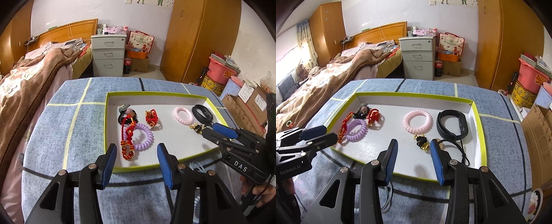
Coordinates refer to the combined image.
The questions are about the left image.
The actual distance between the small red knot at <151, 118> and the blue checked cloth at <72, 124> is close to 6.0 inches.
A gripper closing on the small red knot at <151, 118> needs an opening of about 0.9 inches.
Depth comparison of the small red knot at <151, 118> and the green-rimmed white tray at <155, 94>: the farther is the green-rimmed white tray.
